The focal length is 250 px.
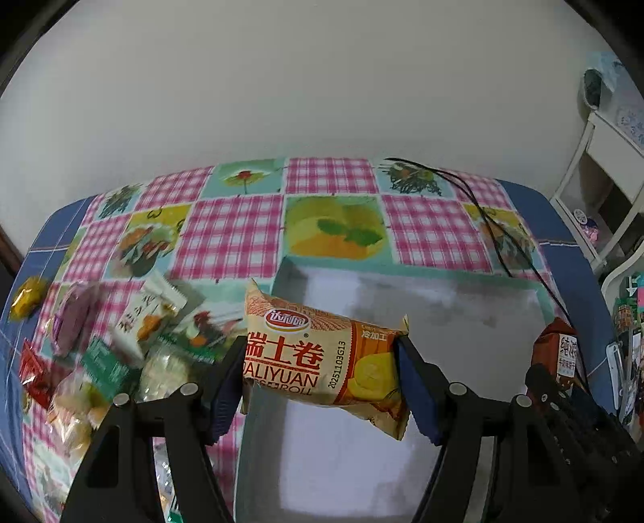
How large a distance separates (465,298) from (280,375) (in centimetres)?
21.3

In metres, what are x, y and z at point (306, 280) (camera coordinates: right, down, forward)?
(-0.014, 0.004, 0.231)

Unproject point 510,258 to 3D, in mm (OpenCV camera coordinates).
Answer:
(247, -24, 253)

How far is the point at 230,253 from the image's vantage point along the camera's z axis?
0.250 metres

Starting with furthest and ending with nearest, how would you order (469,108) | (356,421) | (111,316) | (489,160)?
(489,160), (469,108), (111,316), (356,421)

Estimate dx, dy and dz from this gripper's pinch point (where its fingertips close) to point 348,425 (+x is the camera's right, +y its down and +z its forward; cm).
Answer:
(2.1, 7.7, 3.1)

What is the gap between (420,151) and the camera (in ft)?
1.145

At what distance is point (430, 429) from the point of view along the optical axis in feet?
0.202

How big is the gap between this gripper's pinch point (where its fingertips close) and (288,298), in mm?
95

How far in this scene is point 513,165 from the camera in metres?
0.348

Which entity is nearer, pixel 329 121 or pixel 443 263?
pixel 443 263

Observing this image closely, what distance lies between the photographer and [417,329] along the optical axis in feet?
0.674

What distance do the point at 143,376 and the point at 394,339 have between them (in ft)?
0.655

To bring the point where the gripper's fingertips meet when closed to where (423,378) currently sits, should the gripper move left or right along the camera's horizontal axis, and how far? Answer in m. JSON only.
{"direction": "right", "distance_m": 0.036}

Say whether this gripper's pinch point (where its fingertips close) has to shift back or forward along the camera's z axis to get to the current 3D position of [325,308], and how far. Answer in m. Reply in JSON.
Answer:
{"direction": "forward", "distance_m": 0.087}

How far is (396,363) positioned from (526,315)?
22.8 centimetres

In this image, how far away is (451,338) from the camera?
19.9 centimetres

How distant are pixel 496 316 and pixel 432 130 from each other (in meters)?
0.299

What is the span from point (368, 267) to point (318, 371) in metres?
0.142

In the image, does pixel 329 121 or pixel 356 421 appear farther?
pixel 329 121

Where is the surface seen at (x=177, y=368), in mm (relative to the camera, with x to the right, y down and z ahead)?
(-115, 73, 164)

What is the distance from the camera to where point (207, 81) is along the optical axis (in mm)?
248

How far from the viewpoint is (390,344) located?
3.94 inches

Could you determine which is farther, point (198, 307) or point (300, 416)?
point (198, 307)

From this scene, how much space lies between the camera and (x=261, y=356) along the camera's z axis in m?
0.085

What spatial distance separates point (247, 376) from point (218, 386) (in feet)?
0.046

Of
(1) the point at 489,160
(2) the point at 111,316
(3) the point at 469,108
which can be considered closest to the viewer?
(2) the point at 111,316
